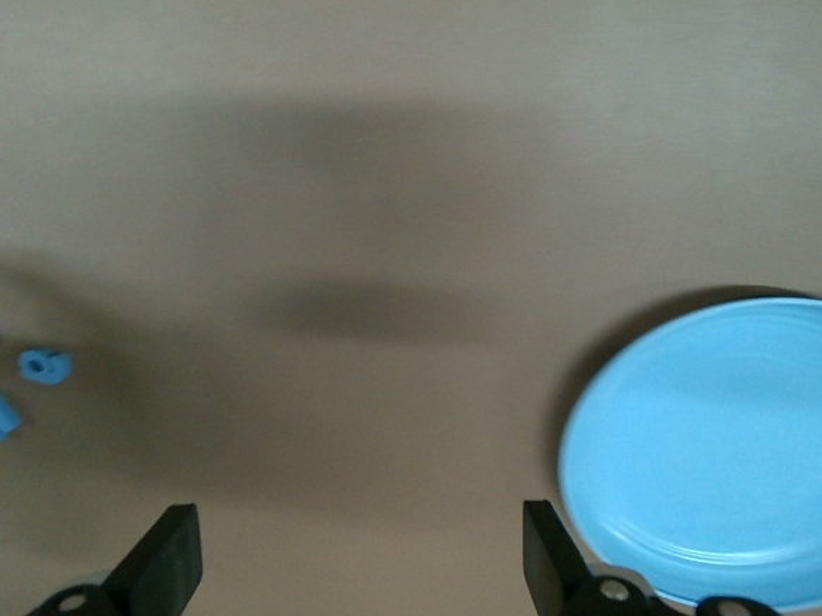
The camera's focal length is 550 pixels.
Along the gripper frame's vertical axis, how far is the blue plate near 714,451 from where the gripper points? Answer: 38 millimeters down
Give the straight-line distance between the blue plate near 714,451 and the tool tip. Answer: 242 millimeters
